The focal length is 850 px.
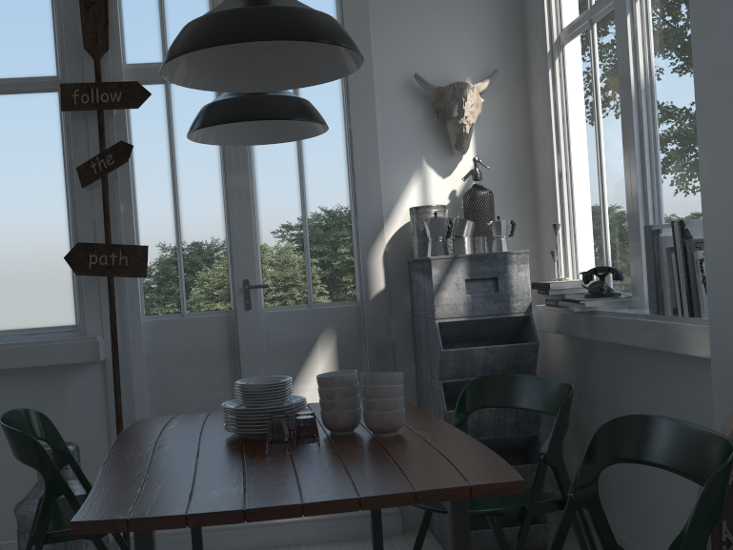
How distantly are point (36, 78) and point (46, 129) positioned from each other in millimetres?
283

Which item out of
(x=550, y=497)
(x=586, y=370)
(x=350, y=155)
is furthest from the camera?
(x=350, y=155)

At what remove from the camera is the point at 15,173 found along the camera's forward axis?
15.1 feet

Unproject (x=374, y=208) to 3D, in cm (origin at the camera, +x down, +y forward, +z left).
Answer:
(-38, 482, -4)

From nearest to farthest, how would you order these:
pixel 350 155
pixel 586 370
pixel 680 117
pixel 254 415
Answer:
pixel 254 415 → pixel 680 117 → pixel 586 370 → pixel 350 155

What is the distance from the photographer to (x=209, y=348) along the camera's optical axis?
4743 millimetres

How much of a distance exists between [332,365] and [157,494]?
8.80ft

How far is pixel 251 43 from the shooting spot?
2900 millimetres

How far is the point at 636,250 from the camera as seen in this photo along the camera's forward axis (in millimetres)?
3733

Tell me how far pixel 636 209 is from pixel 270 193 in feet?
6.70

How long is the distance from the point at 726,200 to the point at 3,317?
3.69 meters

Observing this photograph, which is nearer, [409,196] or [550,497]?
[550,497]

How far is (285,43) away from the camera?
2.91 meters

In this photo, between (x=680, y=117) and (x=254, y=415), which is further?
(x=680, y=117)

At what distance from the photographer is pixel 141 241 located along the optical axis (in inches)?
185

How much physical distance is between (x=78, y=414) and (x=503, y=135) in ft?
9.44

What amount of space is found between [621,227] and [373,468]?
222 centimetres

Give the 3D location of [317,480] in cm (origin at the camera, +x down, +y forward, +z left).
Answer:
(54, 222, 13)

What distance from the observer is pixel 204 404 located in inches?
186

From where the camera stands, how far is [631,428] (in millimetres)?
2563

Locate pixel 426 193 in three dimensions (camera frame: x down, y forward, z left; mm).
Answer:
(-464, 4880, -342)

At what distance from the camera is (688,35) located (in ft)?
11.0

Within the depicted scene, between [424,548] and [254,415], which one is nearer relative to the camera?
[254,415]
